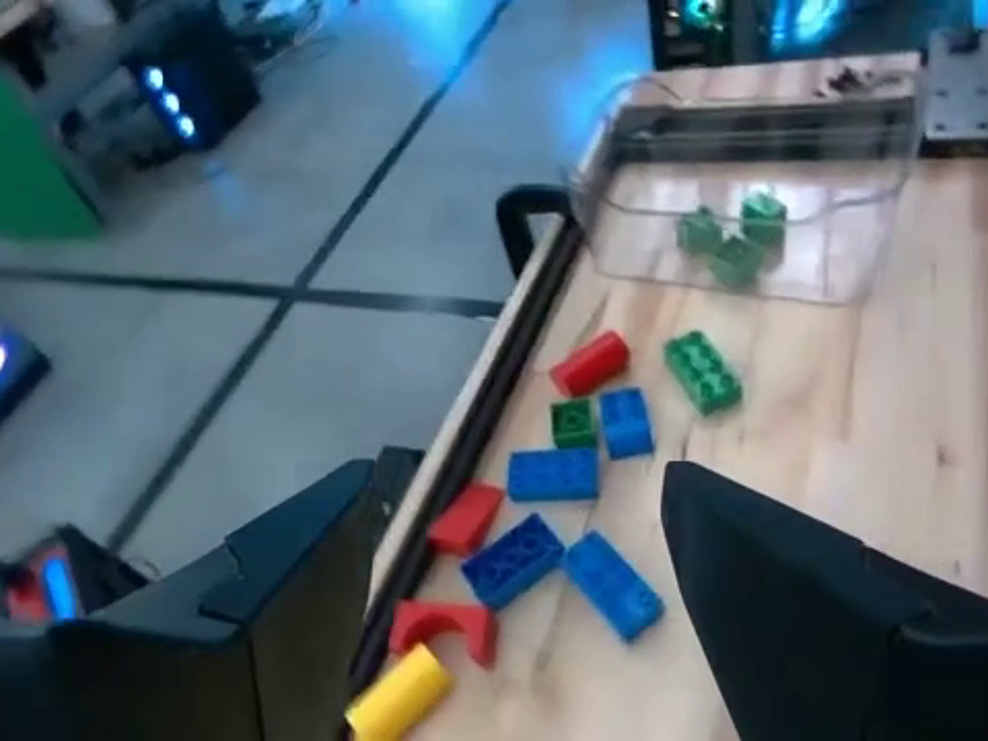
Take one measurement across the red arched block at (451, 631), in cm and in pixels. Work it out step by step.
True span ≈ 6.4 cm
Opposite edges: (394, 622), (494, 638)
Span in pixels = √((494 - 394)² + (638 - 622)²) = 101 px
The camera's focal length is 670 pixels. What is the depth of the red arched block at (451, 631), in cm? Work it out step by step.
Distance from the camera = focal length · true span / span in pixels = 670 · 6.4 / 101 = 42.5 cm
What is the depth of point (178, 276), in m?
2.60
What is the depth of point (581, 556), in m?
0.42
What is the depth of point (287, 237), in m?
2.54
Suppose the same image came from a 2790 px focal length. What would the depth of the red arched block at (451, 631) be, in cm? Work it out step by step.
Distance from the camera = focal length · true span / span in pixels = 2790 · 6.4 / 101 = 176.8 cm
